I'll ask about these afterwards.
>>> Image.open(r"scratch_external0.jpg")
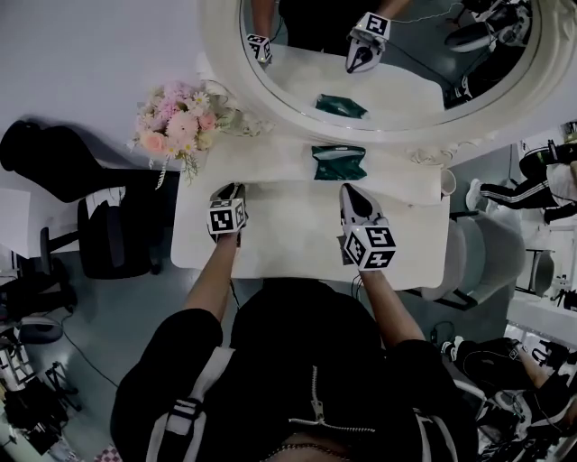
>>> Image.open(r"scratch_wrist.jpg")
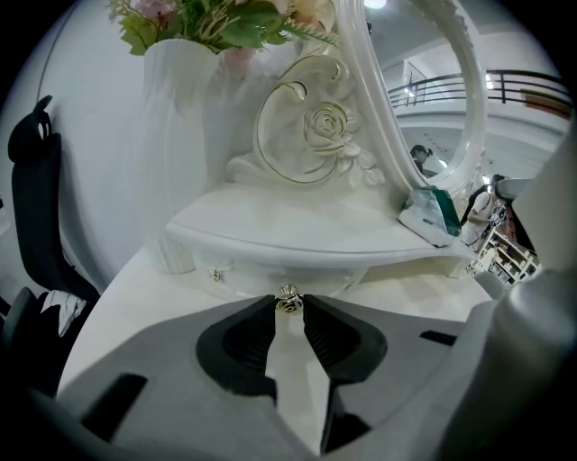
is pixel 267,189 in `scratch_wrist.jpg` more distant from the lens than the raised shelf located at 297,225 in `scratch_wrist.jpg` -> Yes.
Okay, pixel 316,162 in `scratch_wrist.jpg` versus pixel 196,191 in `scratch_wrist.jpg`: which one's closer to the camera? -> Pixel 196,191 in `scratch_wrist.jpg`, I think.
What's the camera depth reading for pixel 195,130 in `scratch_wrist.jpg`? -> Maybe 3.9 inches.
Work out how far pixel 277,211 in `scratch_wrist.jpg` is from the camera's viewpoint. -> 5.1 inches.
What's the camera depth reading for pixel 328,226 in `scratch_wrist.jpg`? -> Estimated at 4.7 inches.
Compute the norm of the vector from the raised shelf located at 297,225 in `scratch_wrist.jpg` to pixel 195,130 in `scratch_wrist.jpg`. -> About 5.4 inches.
